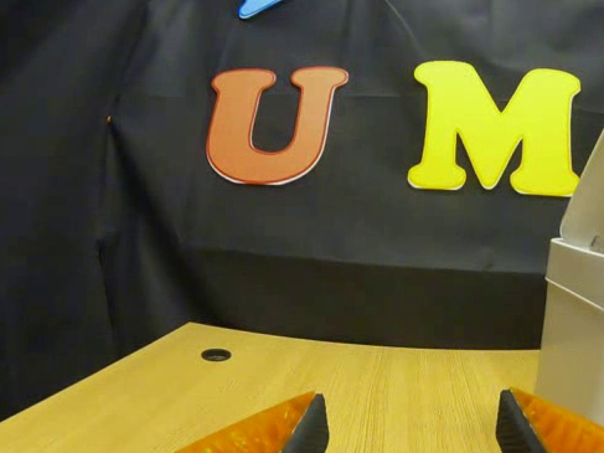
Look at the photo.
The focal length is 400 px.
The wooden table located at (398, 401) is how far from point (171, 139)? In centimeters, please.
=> 70.2cm
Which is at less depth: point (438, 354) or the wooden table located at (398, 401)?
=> the wooden table located at (398, 401)
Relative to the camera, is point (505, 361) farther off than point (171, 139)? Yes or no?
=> no
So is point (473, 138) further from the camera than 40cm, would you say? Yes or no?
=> yes
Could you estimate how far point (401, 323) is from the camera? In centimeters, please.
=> 68.7cm
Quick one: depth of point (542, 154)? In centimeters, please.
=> 61.8cm
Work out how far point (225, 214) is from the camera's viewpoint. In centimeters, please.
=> 78.3cm
